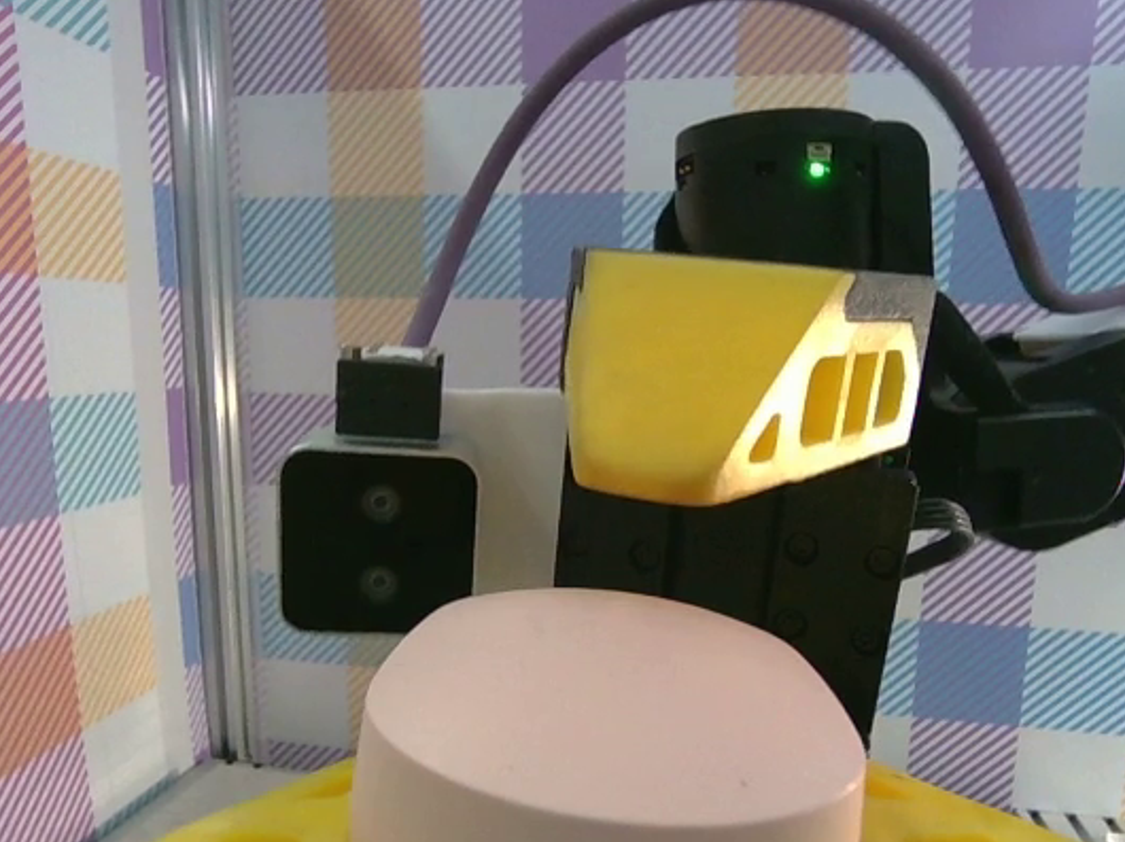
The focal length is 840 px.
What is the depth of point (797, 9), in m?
0.647
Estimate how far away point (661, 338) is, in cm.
9.4
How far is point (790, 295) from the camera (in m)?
0.095
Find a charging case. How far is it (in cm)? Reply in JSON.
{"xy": [533, 804], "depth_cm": 5.3}
